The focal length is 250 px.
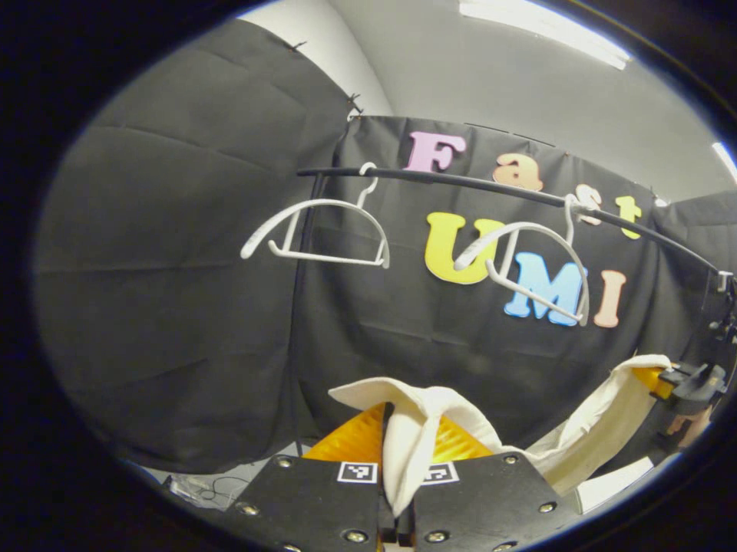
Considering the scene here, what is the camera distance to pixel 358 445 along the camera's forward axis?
8.7 centimetres

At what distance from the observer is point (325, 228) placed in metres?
1.020

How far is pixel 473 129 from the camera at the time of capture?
87.1 cm

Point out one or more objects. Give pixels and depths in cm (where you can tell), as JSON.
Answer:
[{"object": "black rail", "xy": [488, 188]}, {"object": "ceiling lights", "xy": [541, 31]}, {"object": "cream garment", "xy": [415, 429], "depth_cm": 9.4}]

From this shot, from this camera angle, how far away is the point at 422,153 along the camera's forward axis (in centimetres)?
96.7

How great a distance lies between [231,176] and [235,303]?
0.504 m

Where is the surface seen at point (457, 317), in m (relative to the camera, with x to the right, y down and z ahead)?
(0.323, 0.173, 0.837)

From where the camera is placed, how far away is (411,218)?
3.062ft

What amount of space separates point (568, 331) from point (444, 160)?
37.60 inches

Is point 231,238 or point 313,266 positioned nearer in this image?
point 231,238

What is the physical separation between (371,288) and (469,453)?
35.03 inches

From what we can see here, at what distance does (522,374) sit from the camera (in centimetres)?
72.3

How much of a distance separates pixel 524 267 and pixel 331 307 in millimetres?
804

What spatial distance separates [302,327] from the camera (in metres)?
1.031

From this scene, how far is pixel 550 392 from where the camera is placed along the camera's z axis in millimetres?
672

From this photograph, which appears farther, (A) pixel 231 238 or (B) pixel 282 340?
(B) pixel 282 340

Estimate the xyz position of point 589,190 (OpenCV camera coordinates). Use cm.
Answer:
(88.7, -41.2, 63.3)
